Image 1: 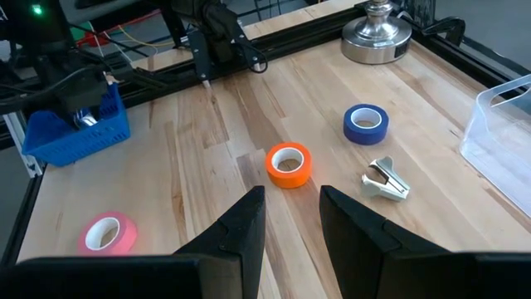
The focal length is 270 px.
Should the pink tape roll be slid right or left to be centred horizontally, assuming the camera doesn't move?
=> right
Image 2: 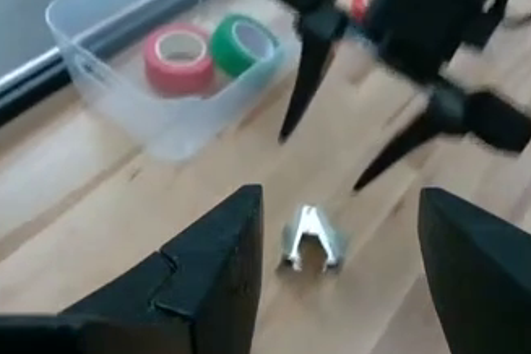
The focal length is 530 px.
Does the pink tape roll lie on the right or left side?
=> left
